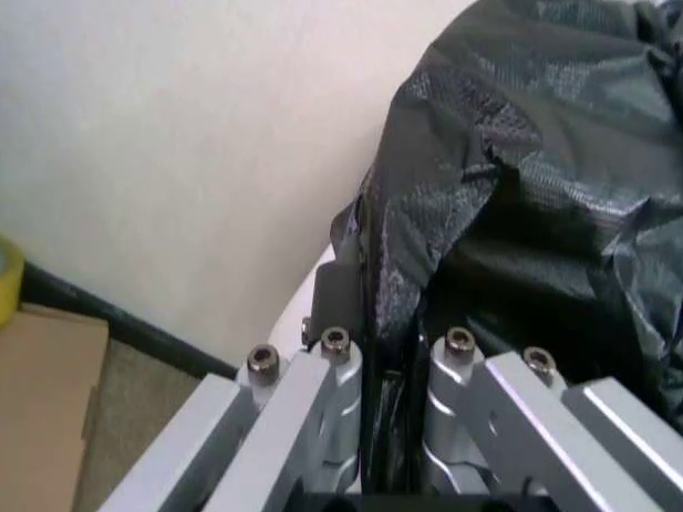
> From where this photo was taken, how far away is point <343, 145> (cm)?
Estimated at 36.2cm.
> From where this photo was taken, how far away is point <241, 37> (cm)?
Estimated at 31.7cm.
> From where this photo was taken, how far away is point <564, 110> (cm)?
Estimated at 11.6cm.
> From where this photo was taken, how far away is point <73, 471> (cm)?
Estimated at 39.4cm.
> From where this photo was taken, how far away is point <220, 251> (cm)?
Estimated at 44.1cm.
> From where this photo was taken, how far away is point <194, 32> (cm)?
Estimated at 31.6cm.
